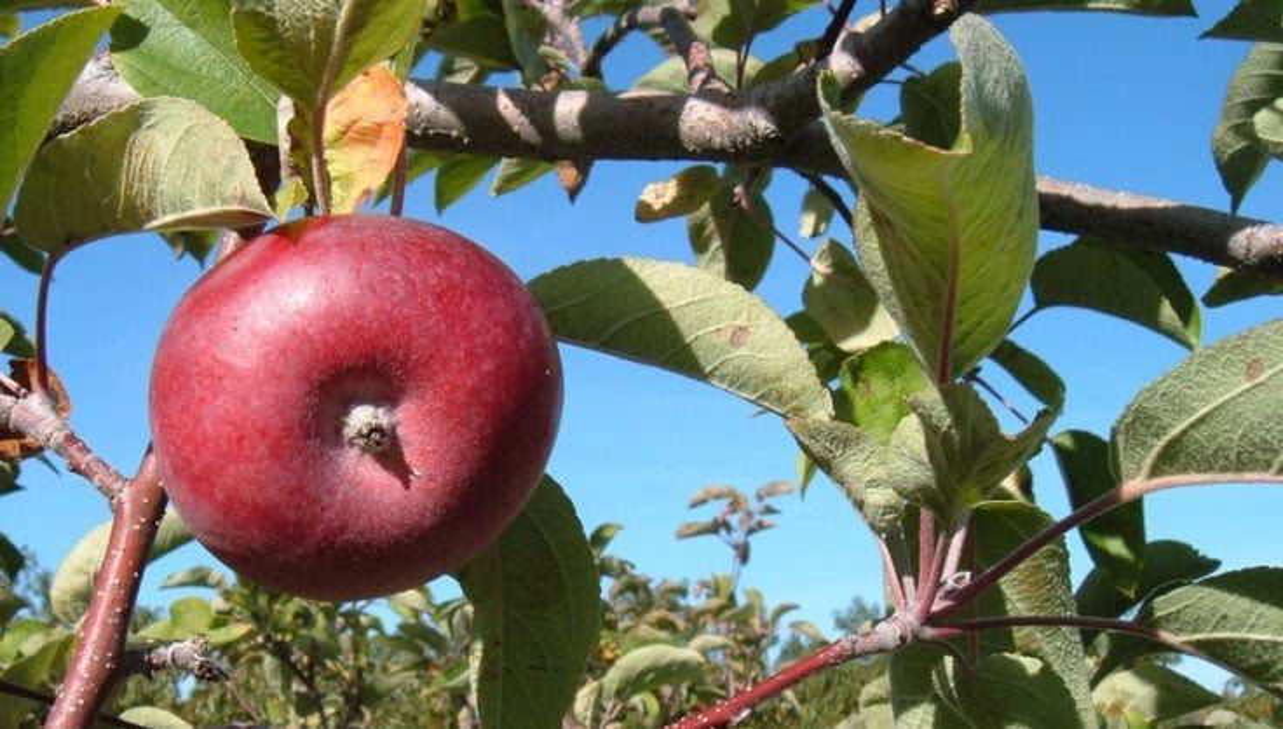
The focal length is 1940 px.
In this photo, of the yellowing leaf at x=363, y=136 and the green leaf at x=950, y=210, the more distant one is the yellowing leaf.
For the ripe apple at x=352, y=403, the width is 7.4cm.
